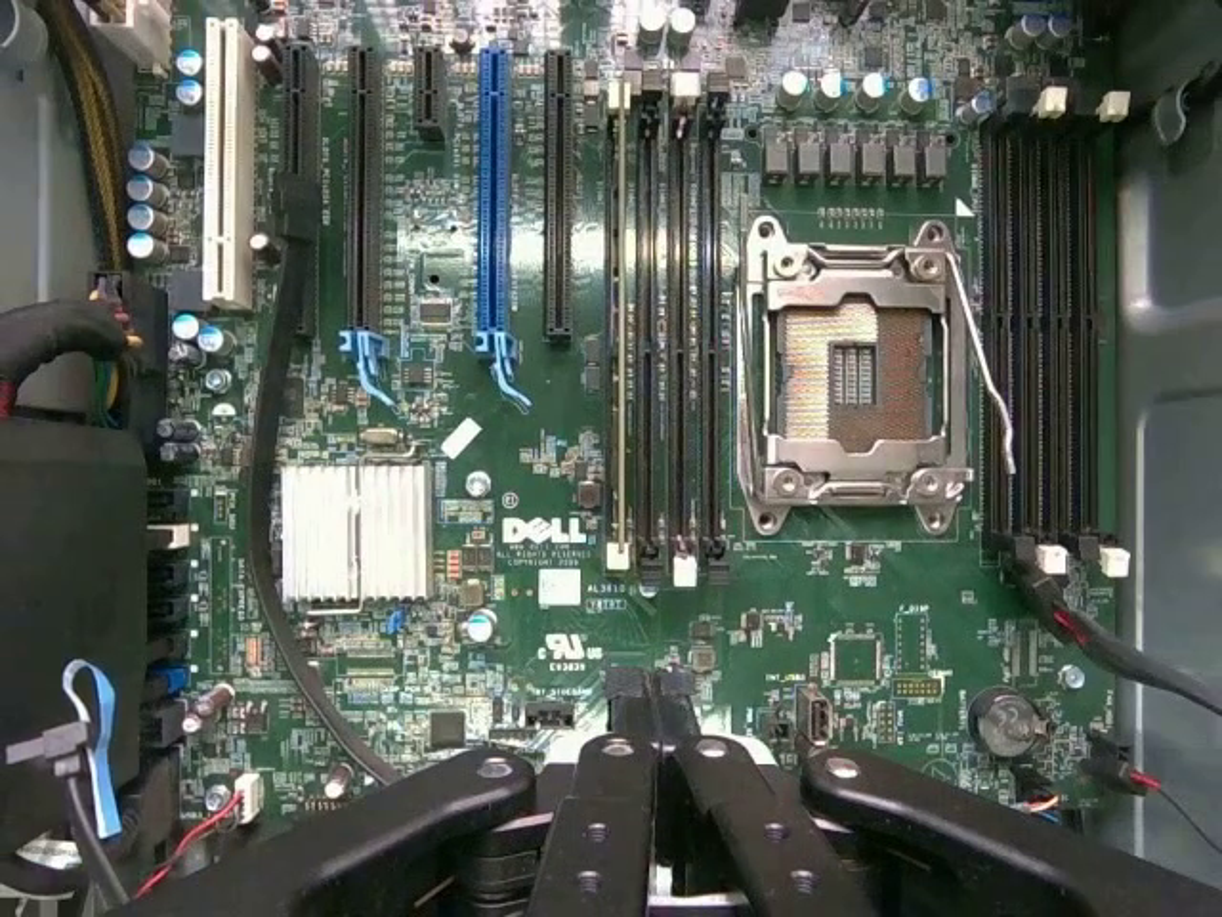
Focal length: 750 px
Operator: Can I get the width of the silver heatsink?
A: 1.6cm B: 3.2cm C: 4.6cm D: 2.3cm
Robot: C
